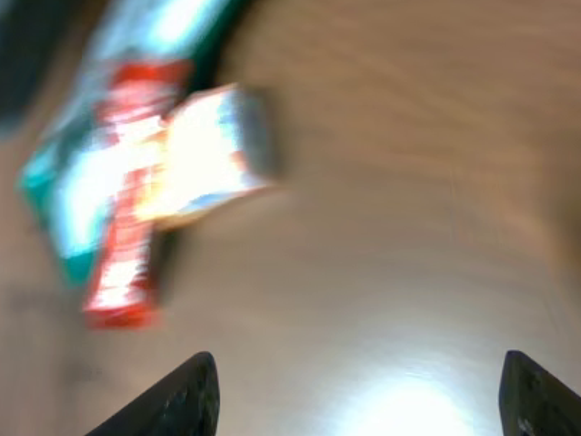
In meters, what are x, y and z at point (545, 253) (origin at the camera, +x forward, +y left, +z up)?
(0.169, -0.099, -0.014)

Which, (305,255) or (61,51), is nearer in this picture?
(305,255)

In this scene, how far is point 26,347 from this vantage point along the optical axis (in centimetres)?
37.0

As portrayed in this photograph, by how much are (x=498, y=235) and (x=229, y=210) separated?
0.489 feet

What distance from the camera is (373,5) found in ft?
0.774

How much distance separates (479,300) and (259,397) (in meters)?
0.123

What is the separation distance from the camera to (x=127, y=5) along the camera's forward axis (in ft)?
1.129

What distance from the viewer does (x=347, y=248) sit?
0.729ft

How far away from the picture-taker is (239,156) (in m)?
0.239

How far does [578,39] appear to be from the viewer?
0.174 m

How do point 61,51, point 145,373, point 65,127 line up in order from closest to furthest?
point 145,373
point 65,127
point 61,51

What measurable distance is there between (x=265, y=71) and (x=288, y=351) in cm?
15.6

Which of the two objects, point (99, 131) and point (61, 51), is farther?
point (61, 51)

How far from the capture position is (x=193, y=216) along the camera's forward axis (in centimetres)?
27.7

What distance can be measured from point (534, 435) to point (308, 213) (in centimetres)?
18.2

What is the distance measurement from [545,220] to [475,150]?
4.2cm

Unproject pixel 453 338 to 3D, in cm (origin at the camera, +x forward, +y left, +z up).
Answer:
(18.5, -6.8, -5.0)

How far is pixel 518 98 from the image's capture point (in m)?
0.185

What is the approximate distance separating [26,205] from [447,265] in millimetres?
349

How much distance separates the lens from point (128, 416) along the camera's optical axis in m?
0.073

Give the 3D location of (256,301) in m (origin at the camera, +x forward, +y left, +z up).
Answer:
(0.250, 0.017, -0.044)

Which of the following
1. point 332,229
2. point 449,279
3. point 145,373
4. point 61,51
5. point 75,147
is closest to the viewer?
point 449,279

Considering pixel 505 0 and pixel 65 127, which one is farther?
pixel 65 127
